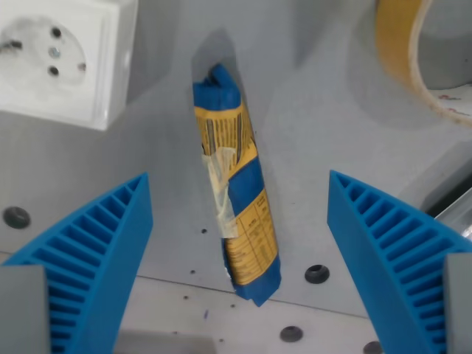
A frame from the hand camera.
What's the depth of the blue bag in this frame? (Unit: cm) No need to be exact. Digits only.
Answer:
26
What's the end-to-end length of the blue bag? (Unit: cm) No need to be exact. Digits only.
Answer:
15
How far apart are the white wall socket seen at (59,55) and the grey table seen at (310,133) in real space, point to point? (Unit: cm) No need to be exact. Digits only.
Answer:
15
